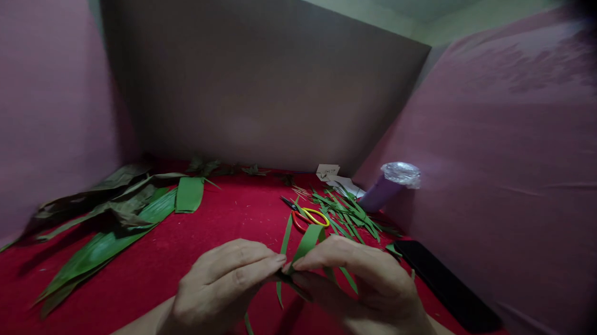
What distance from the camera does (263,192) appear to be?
0.464m

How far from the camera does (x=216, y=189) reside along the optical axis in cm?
41.8

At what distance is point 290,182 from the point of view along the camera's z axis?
55.0cm

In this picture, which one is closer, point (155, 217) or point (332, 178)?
point (155, 217)

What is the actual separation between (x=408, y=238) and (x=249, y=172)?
0.545 metres

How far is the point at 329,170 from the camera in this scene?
0.699 m

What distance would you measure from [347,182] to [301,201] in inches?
10.72

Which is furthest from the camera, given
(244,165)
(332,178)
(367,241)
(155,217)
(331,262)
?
(332,178)

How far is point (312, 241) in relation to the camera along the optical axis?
140 mm

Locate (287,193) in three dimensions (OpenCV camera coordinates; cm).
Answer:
(-3.6, 11.5, 48.9)

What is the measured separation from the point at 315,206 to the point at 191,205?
0.334m

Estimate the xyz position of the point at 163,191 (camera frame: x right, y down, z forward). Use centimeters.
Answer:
(-35.1, 8.4, 35.8)

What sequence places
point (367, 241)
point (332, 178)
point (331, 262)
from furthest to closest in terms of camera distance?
point (332, 178) → point (367, 241) → point (331, 262)

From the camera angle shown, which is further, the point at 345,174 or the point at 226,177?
the point at 345,174

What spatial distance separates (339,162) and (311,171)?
137 millimetres

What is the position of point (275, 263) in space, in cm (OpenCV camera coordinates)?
(-2.1, 12.0, 13.7)

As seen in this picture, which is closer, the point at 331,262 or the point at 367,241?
the point at 331,262

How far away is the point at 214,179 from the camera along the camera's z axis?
1.541 feet

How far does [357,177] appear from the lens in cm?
66.3

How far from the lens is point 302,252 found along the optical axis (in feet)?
0.427

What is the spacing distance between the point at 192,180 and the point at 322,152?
0.505 m

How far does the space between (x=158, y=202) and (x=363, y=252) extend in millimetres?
435

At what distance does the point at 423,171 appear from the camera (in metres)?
0.443
